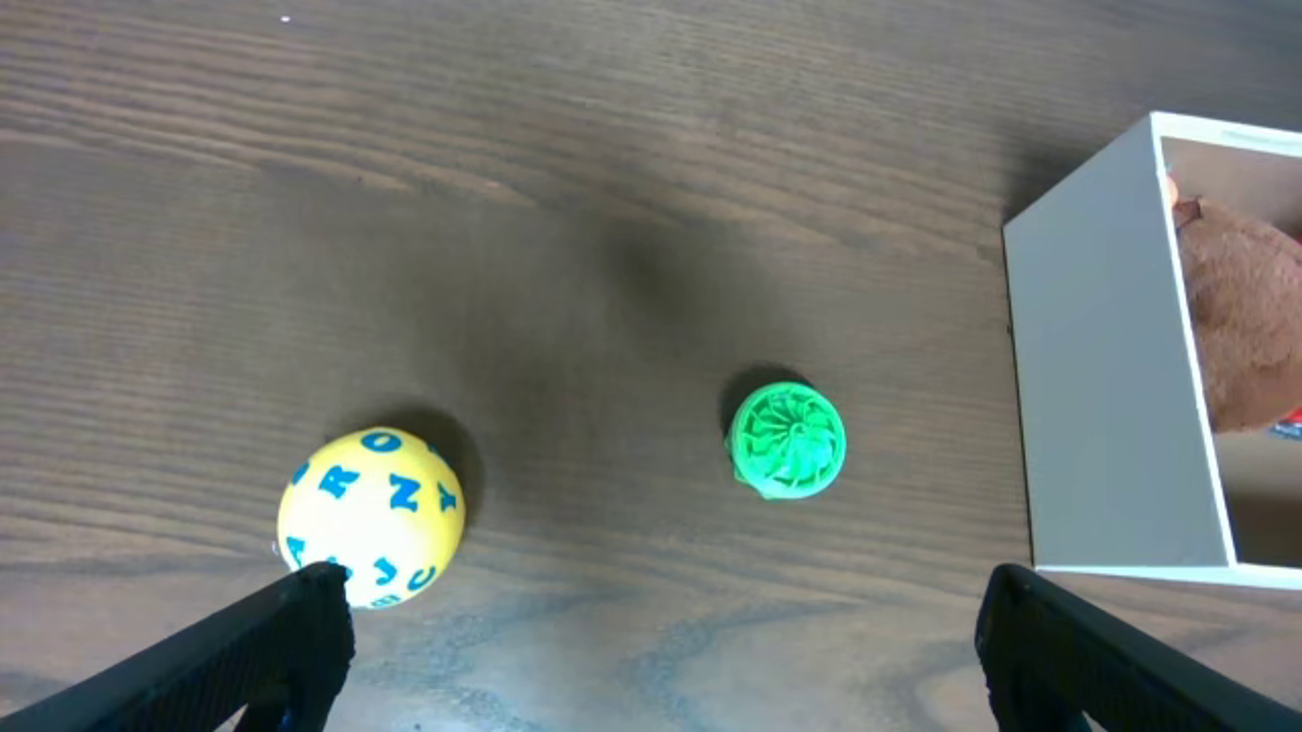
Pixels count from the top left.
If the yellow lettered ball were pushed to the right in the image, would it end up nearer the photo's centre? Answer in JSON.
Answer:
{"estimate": "yes"}
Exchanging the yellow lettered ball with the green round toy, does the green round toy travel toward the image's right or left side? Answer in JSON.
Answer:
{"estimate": "left"}
